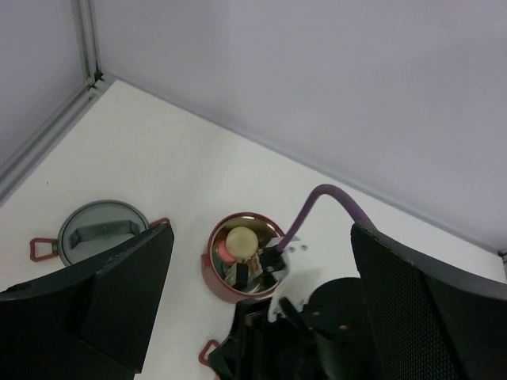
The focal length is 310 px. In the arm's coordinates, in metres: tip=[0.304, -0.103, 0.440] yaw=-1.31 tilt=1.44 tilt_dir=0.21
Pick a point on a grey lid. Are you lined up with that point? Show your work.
Grey lid: at (99, 233)
Going straight down, the gripper lands at: (168, 337)
Gap right in the picture ≈ -0.135 m
Gap up in the picture ≈ 0.139 m
Picture right, in the arm's axes = (cos(yaw), sin(yaw)) = (cos(-1.31), sin(-1.31)) = (0.258, -0.966)
Picture up, in the arm's axes = (-sin(yaw), cos(yaw)) = (0.966, 0.258)
Move = gap right × picture right + gap up × picture up = -0.135 × (0.258, -0.966) + 0.139 × (0.966, 0.258) = (0.099, 0.166) m
Goal = tip + move = (0.304, -0.103) + (0.099, 0.166) = (0.403, 0.063) m
Distance to move = √(0.099² + 0.166²) = 0.193 m
Lined up (within 0.02 m)? 0.193 ≥ 0.02, so no
